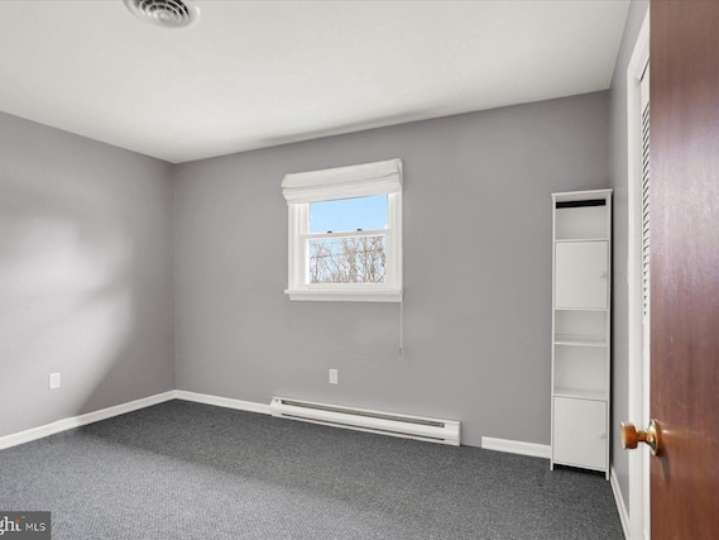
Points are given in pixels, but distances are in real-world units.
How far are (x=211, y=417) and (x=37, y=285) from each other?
1.74 meters

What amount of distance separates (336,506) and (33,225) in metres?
3.09

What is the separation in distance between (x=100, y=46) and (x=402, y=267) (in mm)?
2320

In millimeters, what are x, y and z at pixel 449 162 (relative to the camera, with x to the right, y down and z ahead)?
(674, -804, 3178)

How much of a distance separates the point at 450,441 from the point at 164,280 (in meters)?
3.21

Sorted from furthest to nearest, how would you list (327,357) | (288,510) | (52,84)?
1. (327,357)
2. (52,84)
3. (288,510)

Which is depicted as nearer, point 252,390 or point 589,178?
point 589,178

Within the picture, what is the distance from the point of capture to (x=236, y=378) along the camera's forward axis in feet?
13.5

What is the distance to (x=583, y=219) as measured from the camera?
2772 mm

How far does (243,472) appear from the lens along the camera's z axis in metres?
2.69

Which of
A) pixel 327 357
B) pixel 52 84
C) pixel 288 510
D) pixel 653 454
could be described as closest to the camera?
pixel 653 454

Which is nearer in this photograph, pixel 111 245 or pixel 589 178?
pixel 589 178

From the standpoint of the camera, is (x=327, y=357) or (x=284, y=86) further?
(x=327, y=357)

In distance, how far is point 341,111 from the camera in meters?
3.15

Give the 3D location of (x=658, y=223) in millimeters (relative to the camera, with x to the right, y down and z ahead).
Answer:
(554, -86, 777)

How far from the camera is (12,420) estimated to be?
321 cm

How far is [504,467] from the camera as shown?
272 centimetres

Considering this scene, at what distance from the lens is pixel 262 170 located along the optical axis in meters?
4.02

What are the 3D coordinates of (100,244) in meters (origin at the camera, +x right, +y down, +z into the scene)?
(-2.29, -0.22, 3.83)

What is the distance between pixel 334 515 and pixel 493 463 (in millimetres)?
1164

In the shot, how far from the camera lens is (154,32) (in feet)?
7.09

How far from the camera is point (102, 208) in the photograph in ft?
12.6

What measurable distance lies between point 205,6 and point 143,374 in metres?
3.44
